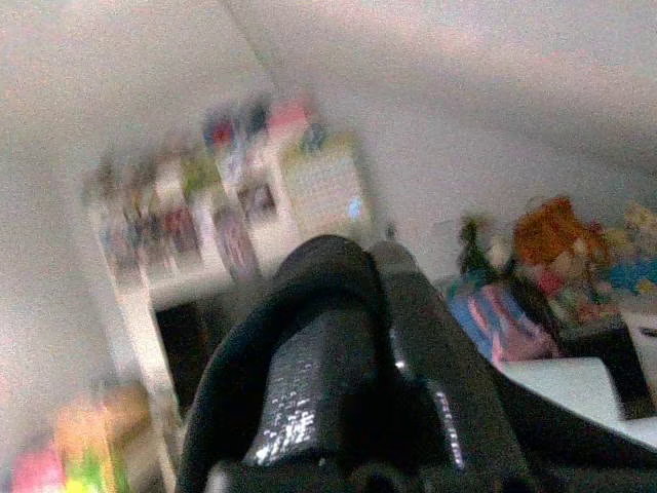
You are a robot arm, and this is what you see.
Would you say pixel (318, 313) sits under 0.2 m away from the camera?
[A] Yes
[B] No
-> A
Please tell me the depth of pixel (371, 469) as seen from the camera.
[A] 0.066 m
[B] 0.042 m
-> A
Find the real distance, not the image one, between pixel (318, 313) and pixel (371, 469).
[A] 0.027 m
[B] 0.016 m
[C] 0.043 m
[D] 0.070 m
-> A
